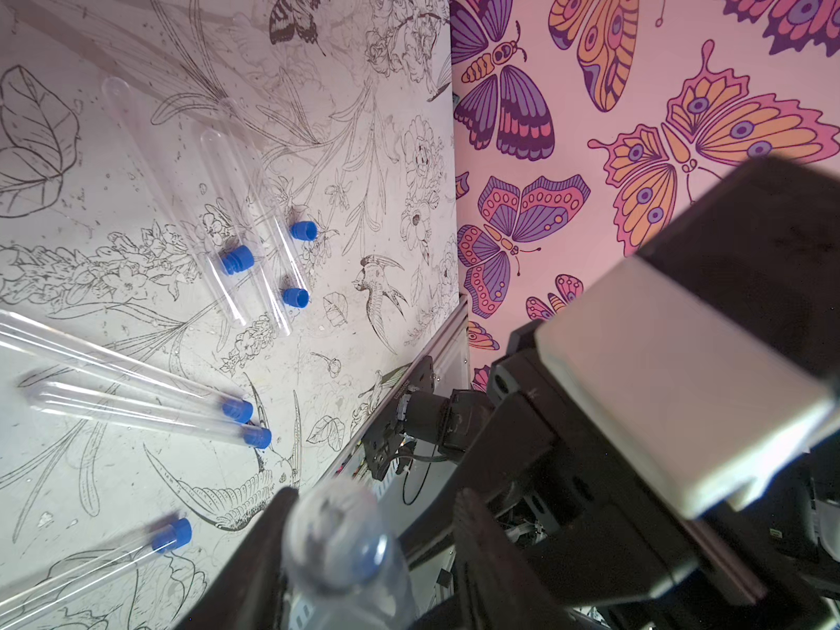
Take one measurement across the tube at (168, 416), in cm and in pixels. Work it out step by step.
Real size ≈ 15.2 cm
Edges: (27, 393), (270, 434)
Apparent size = √((270 - 27)² + (434 - 393)²) = 246 px
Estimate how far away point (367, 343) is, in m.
0.434
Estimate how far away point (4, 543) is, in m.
0.169
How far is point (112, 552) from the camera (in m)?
0.209
